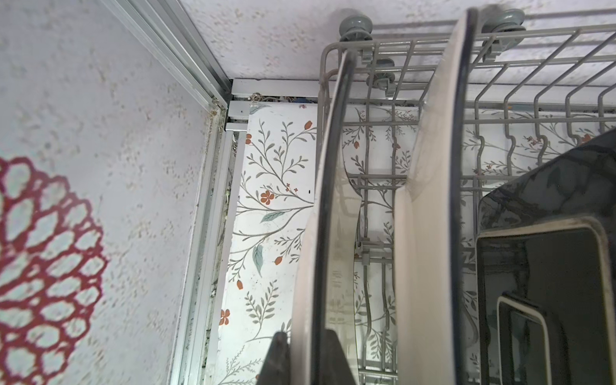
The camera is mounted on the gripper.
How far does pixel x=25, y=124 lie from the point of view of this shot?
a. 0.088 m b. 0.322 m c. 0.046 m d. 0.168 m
d

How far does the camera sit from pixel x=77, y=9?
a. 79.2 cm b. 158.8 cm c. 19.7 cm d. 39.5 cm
c

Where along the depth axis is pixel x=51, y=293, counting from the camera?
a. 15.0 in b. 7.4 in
b

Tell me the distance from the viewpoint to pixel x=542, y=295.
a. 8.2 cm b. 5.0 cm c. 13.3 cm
c

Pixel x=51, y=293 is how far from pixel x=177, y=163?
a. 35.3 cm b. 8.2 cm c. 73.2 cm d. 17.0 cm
d

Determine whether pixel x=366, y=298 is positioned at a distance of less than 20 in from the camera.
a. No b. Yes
b

